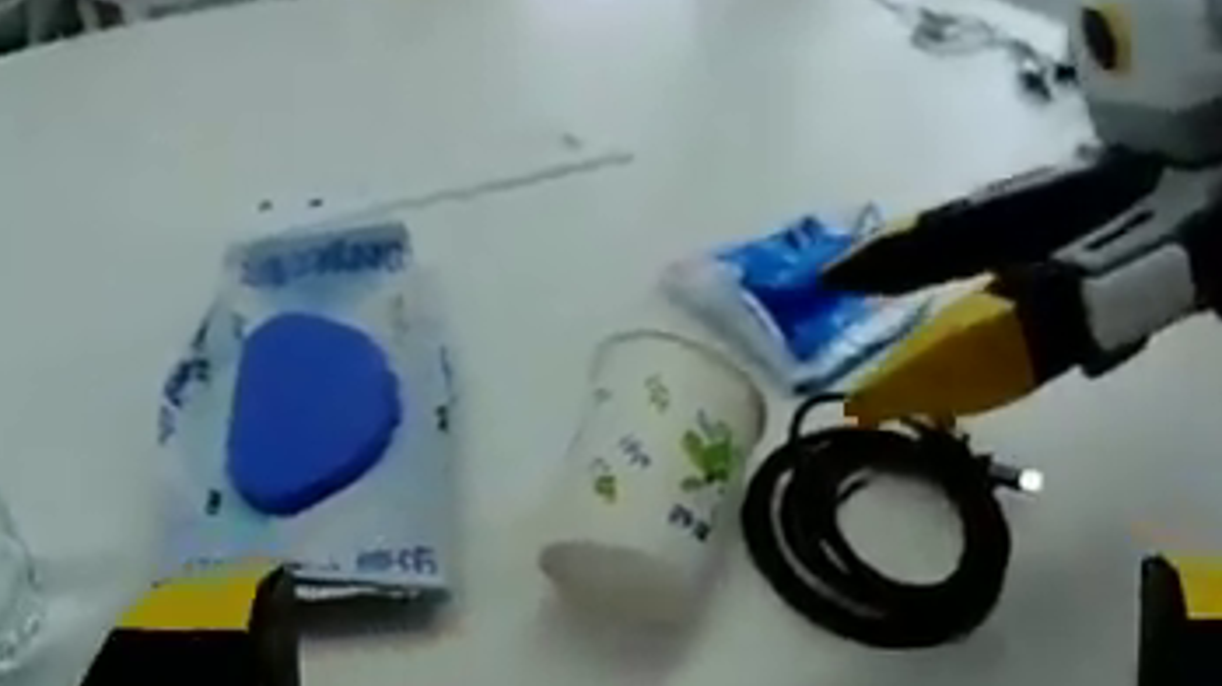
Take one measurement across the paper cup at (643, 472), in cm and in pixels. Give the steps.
Physical size ≈ 5.5 cm
Edge pixels: (573, 448), (736, 504)
Apparent size = √((736 - 573)² + (504 - 448)²) = 172 px
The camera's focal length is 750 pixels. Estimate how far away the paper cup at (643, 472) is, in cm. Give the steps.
Depth = focal length · physical size / apparent size = 750 · 5.5 / 172 = 24.0 cm
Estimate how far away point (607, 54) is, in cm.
75.0
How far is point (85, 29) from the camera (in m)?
1.536
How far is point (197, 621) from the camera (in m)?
0.073
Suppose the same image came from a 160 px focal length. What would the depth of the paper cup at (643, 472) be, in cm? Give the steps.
Depth = focal length · physical size / apparent size = 160 · 5.5 / 172 = 5.1 cm
